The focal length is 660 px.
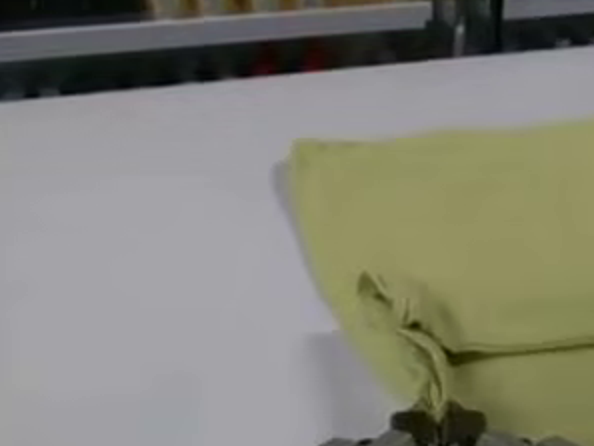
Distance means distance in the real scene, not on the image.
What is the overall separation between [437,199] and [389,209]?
0.094 ft

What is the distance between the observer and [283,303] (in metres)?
0.307

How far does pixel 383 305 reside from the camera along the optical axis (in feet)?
0.948

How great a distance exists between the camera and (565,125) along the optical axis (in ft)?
1.420

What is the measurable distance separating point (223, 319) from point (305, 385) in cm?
5.8

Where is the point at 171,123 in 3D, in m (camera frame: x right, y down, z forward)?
(-0.088, -0.071, 0.499)

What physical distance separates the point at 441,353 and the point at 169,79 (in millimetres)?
1087

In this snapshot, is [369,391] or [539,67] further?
[539,67]

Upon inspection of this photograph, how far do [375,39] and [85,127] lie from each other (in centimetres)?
83.8

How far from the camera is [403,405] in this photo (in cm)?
25.7

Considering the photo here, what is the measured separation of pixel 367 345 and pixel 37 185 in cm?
25.5

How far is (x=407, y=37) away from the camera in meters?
1.174

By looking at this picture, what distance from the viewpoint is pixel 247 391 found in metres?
0.262

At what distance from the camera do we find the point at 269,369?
271 mm

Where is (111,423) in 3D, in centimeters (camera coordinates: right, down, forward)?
(-6.9, 7.5, 25.6)

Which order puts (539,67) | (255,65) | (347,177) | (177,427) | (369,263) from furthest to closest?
(255,65) > (539,67) > (347,177) > (369,263) > (177,427)

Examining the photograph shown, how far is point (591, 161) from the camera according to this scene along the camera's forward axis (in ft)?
1.275

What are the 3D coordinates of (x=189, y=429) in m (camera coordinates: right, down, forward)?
(-0.039, 0.076, 0.248)

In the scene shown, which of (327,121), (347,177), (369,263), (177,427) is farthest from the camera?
(327,121)

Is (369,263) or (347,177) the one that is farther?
(347,177)

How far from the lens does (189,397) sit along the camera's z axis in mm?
263

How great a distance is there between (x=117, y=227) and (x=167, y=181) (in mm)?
54
